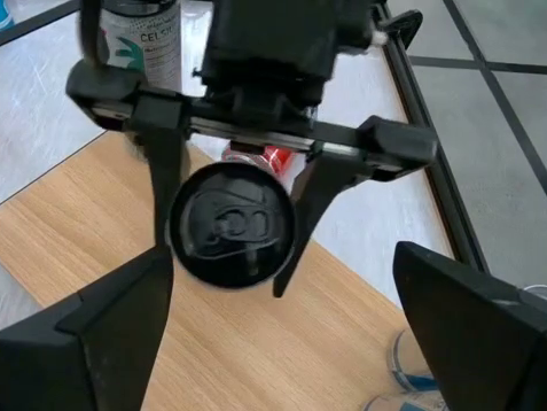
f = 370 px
Relative to the camera, the spot at pixel column 350, row 279 sits at a depth of 0.34 m.
The spot at pixel column 204, row 274 lies at roughly 0.16 m from the camera.
Seen from the camera, the spot at pixel column 243, row 116 lies at a depth of 0.18 m.
